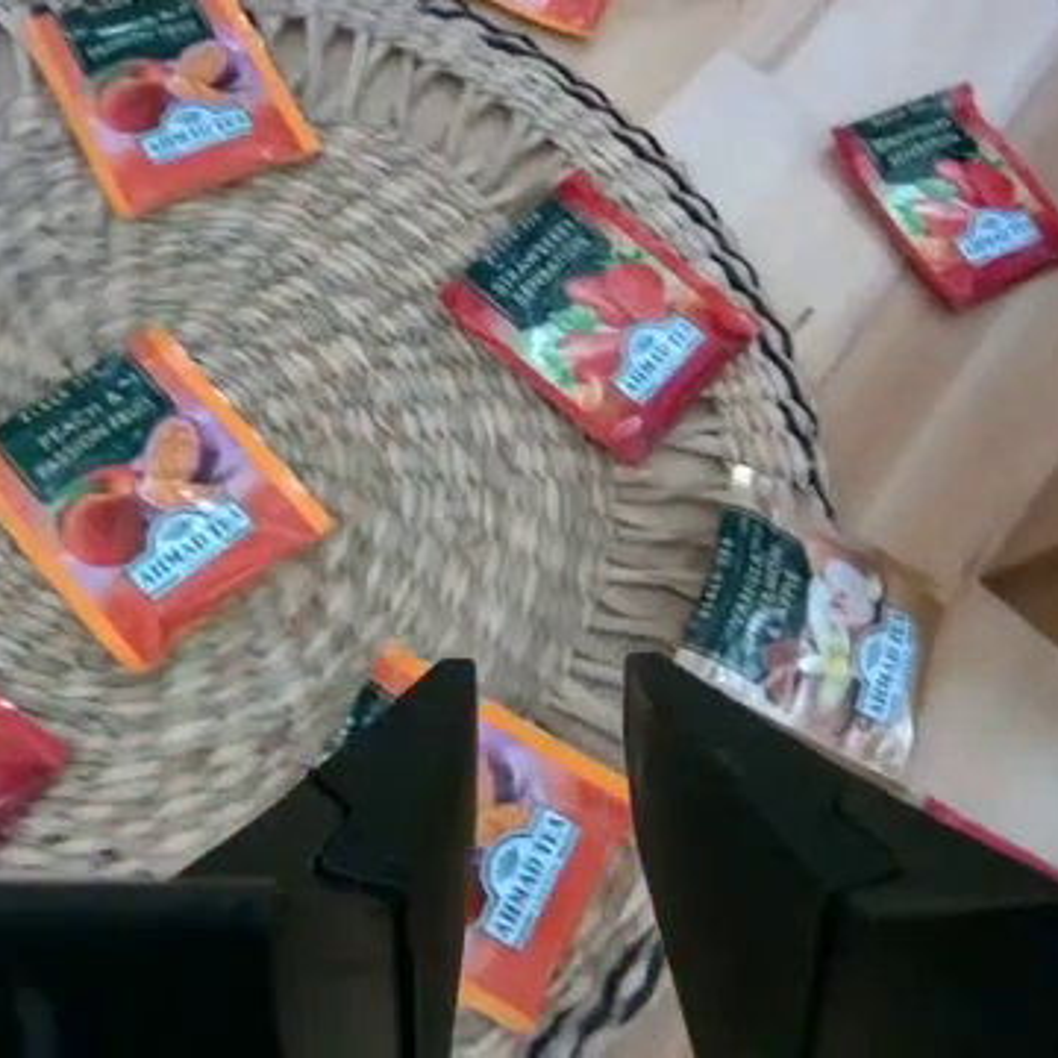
Which side of the red sachet at column 971, row 216 do I nudge, right or left, so it ends up closer to the middle of the image? -> Right.
After spinning the image a full circle, would the orange sachet at column 127, row 480 lie left or right of centre? -> Left.
Which direction, left or right, is a sideways-moving arm going if it passes over the orange sachet at column 127, row 480 before the red sachet at column 971, row 216? -> Right.
